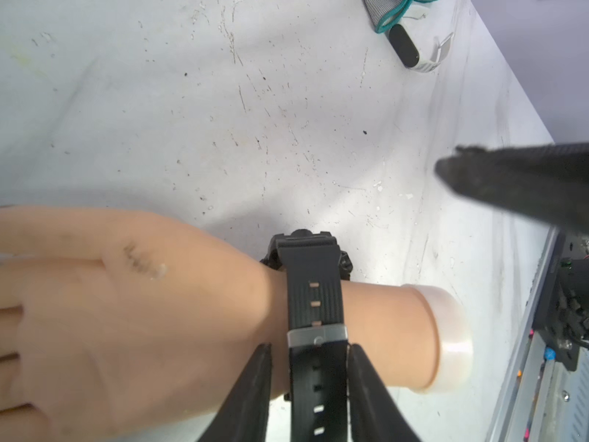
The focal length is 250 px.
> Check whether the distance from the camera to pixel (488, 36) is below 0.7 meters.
Yep
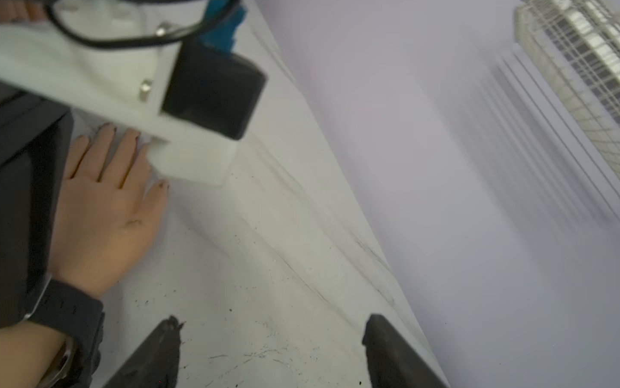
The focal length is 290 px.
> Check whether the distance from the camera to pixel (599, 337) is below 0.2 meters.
Nope
